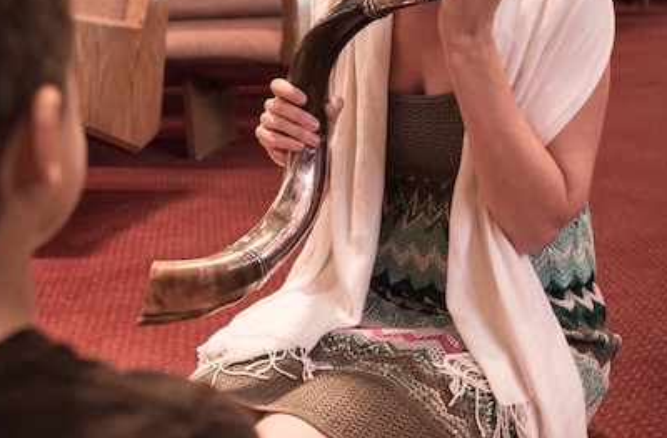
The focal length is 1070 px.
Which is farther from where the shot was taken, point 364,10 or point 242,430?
point 364,10

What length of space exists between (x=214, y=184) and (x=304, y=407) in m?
2.54

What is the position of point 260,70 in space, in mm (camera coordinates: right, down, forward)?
(-283, -577, 4131)

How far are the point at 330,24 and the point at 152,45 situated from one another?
2140 millimetres

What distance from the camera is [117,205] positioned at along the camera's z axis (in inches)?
142

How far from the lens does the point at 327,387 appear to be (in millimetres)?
1416

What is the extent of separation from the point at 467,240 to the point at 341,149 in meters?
0.29

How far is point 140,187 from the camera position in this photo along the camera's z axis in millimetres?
3868

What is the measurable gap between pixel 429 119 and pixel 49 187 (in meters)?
1.06

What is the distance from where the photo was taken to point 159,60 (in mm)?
3579

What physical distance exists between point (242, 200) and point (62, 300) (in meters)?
1.09

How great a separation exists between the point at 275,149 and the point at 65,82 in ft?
3.38

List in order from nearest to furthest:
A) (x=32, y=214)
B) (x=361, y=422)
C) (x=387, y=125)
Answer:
(x=32, y=214), (x=361, y=422), (x=387, y=125)

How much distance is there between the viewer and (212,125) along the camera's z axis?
451 cm

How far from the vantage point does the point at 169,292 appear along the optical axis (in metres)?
1.43

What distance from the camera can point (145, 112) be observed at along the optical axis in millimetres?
3529

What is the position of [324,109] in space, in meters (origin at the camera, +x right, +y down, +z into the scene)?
(-0.01, -0.16, 1.57)

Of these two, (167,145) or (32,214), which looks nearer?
(32,214)

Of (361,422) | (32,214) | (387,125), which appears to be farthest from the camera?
(387,125)

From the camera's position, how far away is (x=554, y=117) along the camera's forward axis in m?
1.46

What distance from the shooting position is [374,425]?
1.36 m

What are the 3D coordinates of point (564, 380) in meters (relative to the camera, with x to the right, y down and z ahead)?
(0.30, 0.21, 1.44)

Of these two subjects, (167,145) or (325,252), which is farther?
(167,145)
